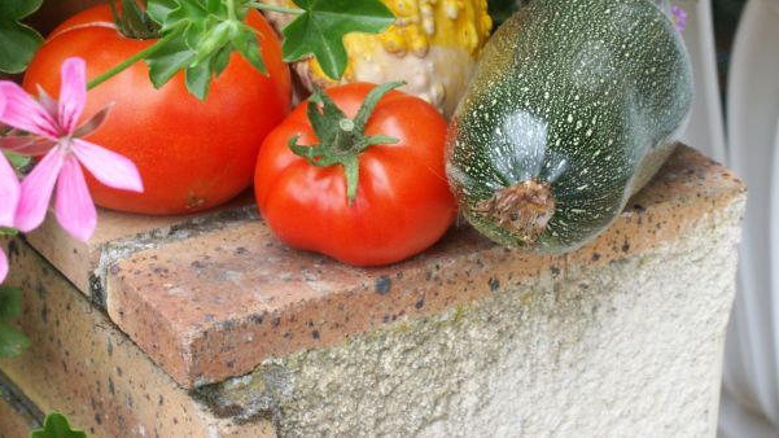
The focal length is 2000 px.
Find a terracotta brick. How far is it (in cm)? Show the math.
Position in the image: (337, 302)
Endpoints: (119, 323), (742, 193)
Span in pixels = √((742 − 119)² + (323 − 193)²) = 636 px
Actual span ≈ 23.5 cm
Depth = focal length × actual span ÷ span in pixels = 2000 × 23.5 ÷ 636 = 73.9 cm
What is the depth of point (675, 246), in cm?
82.0
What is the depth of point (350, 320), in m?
0.735
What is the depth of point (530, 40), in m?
0.753
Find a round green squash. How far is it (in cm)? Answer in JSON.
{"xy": [570, 99], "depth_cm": 71.7}
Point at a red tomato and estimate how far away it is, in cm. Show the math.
Position in the image: (170, 114)
Endpoints: (33, 60), (255, 150)
Span in pixels = √((255 − 33)² + (150 − 60)²) = 240 px
Actual span ≈ 9.1 cm
Depth = focal length × actual span ÷ span in pixels = 2000 × 9.1 ÷ 240 = 75.8 cm
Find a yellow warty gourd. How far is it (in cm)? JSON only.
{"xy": [419, 22], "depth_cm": 79.4}
